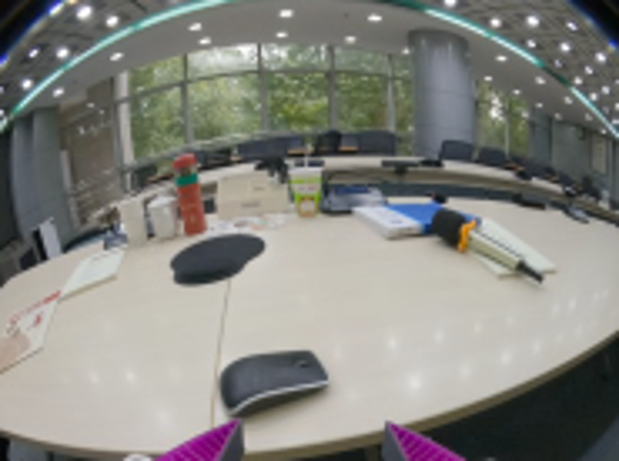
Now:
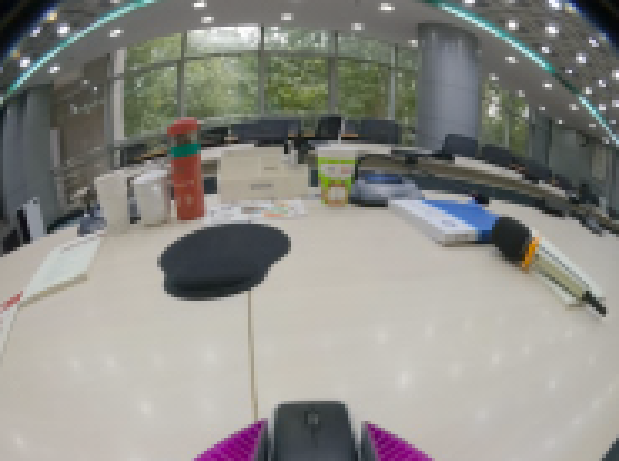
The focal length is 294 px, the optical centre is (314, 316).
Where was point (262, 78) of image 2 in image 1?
[265, 95]
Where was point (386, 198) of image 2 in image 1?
[350, 206]
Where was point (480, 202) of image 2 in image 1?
[438, 200]
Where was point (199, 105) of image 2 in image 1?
[206, 123]
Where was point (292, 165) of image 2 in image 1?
[276, 185]
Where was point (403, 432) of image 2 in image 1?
[307, 349]
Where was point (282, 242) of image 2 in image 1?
[259, 245]
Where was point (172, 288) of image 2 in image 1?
[179, 279]
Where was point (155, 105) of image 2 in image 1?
[162, 125]
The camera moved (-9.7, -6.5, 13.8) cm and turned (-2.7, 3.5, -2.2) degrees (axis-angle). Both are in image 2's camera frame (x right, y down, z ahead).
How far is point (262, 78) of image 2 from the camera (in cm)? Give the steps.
Match in image 1: (265, 95)
Lens distortion: too large to triangulate
Estimated depth ≈ 375.0 cm
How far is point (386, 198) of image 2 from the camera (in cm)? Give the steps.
Match in image 1: (350, 206)
Lens distortion: too large to triangulate
Estimated depth ≈ 62.5 cm
